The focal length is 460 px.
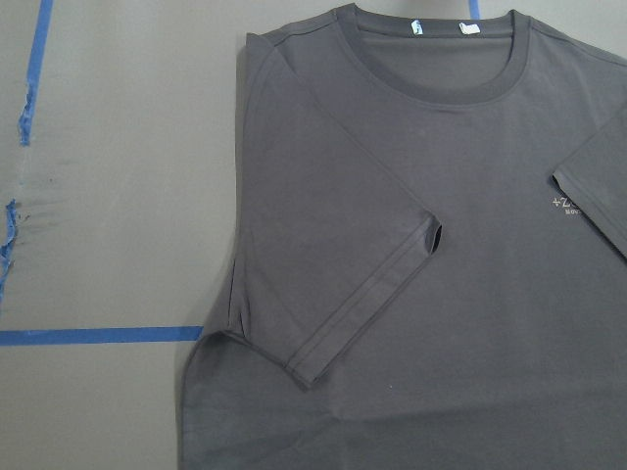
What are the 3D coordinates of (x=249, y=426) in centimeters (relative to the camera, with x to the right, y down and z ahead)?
(-4.4, 12.9, 31.0)

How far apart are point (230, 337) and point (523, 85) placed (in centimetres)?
36.6

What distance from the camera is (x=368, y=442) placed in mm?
319

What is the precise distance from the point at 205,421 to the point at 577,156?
398 mm

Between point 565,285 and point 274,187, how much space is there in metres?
0.257

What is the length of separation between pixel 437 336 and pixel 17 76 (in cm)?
39.3

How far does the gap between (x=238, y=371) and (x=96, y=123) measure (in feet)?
0.737

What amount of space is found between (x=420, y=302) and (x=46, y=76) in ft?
1.154

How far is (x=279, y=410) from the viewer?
31.7cm

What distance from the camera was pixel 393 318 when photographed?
0.351 m

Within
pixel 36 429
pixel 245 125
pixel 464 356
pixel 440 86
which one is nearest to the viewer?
pixel 36 429

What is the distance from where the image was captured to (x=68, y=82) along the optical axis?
37.0cm

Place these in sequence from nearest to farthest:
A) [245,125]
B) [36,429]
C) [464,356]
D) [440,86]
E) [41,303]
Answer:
[36,429] → [41,303] → [464,356] → [245,125] → [440,86]

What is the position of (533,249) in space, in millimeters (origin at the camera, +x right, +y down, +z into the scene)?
(188, 10, 390)

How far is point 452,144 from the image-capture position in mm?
412

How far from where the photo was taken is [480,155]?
1.354 feet

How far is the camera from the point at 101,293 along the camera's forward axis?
323 mm

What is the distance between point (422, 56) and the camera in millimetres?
439

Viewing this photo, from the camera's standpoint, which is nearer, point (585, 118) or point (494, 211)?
point (494, 211)

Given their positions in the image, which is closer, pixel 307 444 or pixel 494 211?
pixel 307 444

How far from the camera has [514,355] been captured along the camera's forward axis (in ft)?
1.170

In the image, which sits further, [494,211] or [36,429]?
[494,211]

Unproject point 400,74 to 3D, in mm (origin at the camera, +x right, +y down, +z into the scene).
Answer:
(81, -153, 427)
